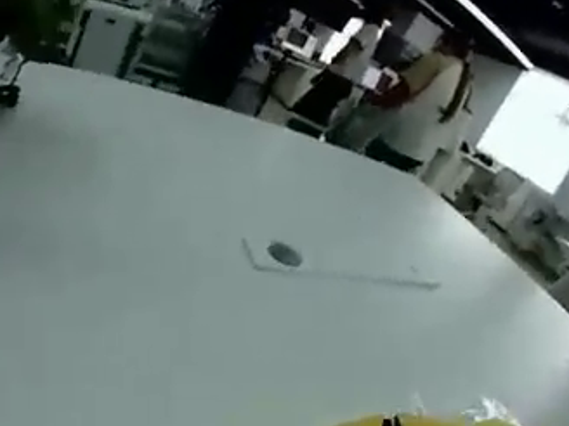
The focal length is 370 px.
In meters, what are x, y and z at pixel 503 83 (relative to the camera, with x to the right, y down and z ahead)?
(3.536, -2.312, 5.147)

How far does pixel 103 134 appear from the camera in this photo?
499 millimetres

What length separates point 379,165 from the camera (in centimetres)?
108.6

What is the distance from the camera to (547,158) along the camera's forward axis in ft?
14.020

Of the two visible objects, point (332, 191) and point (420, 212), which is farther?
point (420, 212)

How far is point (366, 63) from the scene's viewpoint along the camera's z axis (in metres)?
2.609

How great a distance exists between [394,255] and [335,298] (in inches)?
7.68

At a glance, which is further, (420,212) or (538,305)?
(420,212)

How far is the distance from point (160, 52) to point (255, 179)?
265.3cm

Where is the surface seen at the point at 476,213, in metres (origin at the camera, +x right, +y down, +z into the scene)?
(2.473, -0.017, 4.323)

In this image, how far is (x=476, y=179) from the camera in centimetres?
445.3

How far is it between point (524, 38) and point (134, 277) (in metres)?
5.672

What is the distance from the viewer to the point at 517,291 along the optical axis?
61.7 centimetres

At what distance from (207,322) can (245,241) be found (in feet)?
0.463

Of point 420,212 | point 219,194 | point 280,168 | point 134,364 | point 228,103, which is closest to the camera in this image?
point 134,364

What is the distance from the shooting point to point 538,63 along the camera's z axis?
4481 millimetres

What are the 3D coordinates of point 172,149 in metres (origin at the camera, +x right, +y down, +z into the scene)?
(-0.178, -0.098, 0.551)

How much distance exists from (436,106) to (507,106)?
171.97 inches

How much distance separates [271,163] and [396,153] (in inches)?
57.74

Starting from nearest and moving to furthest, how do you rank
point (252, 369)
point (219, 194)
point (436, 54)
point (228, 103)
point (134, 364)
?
point (134, 364)
point (252, 369)
point (219, 194)
point (436, 54)
point (228, 103)

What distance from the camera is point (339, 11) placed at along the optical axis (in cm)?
298.7

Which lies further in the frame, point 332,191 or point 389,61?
point 389,61

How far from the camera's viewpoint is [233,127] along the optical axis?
0.782 m
